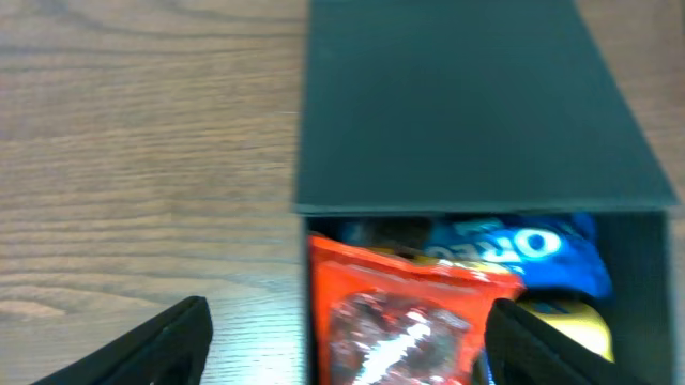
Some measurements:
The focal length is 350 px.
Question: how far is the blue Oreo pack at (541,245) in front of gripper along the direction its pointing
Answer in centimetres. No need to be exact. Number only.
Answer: 11

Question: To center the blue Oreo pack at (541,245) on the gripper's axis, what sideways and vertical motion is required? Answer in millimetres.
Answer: 124 right, 54 down

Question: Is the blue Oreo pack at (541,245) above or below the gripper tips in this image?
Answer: above

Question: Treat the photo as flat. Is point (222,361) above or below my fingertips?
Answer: below

